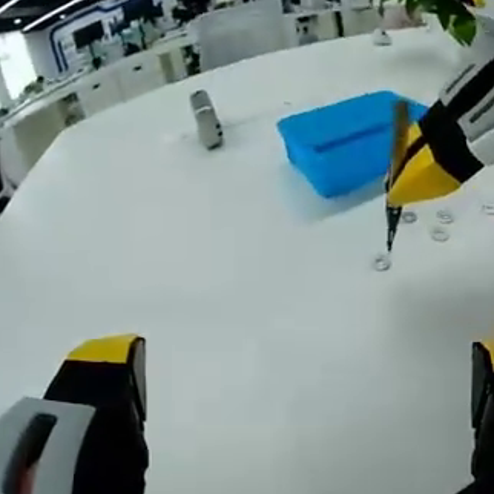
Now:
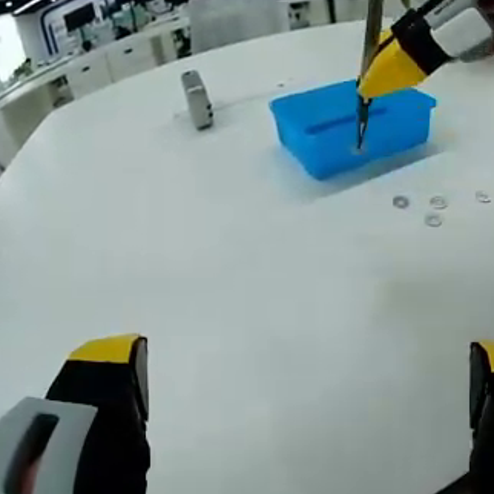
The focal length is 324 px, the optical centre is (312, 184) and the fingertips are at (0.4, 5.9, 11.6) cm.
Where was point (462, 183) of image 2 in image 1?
[470, 198]
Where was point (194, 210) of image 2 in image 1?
[204, 230]
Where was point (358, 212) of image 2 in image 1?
[366, 229]
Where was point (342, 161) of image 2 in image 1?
[351, 179]
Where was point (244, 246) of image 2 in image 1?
[254, 264]
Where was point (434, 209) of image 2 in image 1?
[441, 223]
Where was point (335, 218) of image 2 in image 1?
[343, 236]
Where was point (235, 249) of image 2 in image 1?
[245, 267]
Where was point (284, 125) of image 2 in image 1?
[292, 143]
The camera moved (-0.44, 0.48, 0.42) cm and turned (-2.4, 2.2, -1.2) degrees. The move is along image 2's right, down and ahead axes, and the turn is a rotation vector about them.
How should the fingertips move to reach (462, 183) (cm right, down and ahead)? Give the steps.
Same point in image 1: (470, 198)
Lens distortion: too large to triangulate
Estimated depth ≈ 30.7 cm
Right of the camera ≈ 15.4 cm
Down from the camera ≈ -0.2 cm
From the fingertips = (right, down, depth) − fingertips = (15.4, -0.2, 30.7) − (0.4, 5.9, 11.6) = (15.0, -6.1, 19.1) cm
Would the fingertips close on that exact spot? no
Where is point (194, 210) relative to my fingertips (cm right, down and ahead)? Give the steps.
Same point in image 1: (204, 230)
Lens distortion: small
With the camera's turn undone = (204, 230) rotated by (2.4, -2.2, 1.2) degrees = (190, 214)
Shift in x = 190 − 194 = -4 px, too small to triangulate
Estimated depth ≈ 32.0 cm
Right of the camera ≈ -12.3 cm
Down from the camera ≈ 2.7 cm
From the fingertips = (right, down, depth) − fingertips = (-12.3, 2.7, 32.0) − (0.4, 5.9, 11.6) = (-12.7, -3.2, 20.4) cm
Would the fingertips close on that exact spot? no
